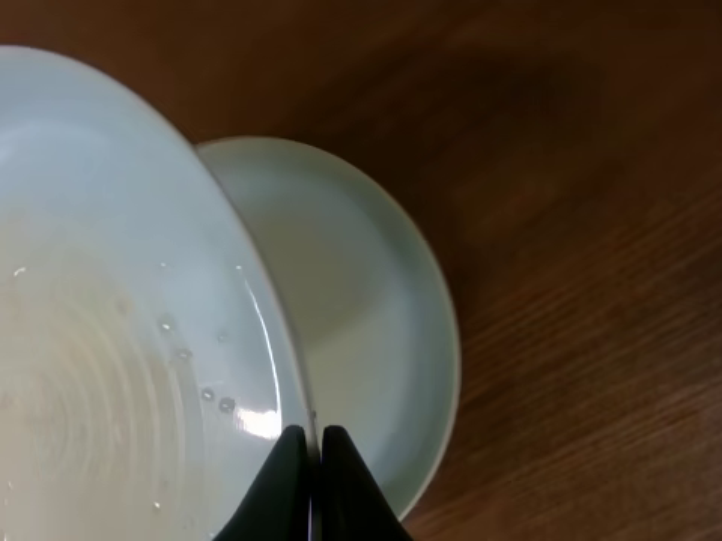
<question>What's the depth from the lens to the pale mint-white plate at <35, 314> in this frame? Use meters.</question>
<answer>0.127m.</answer>
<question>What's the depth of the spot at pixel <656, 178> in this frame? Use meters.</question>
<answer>0.199m.</answer>
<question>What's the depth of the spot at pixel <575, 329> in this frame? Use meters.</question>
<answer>0.199m.</answer>
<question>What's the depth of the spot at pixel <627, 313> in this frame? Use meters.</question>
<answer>0.196m.</answer>
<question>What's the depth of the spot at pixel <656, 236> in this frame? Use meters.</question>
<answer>0.197m.</answer>
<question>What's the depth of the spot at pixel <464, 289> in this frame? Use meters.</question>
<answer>0.209m.</answer>
